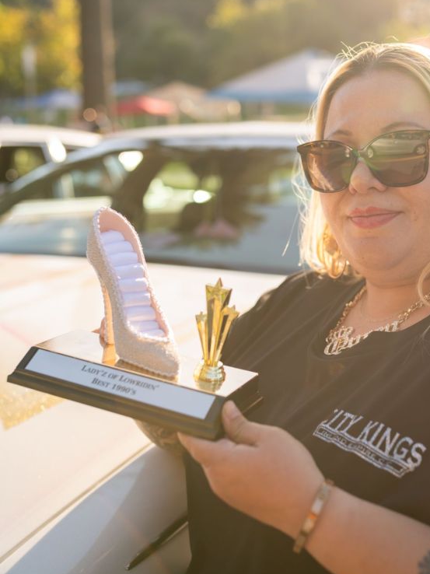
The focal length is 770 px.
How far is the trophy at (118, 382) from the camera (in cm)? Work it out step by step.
Edges: (26, 352), (253, 406)
True span ≈ 36.7 cm
Span in pixels = √((253 − 26)² + (406 − 352)²) = 233 px
Depth = focal length × true span ÷ span in pixels = 770 × 36.7 ÷ 233 = 121.3 cm
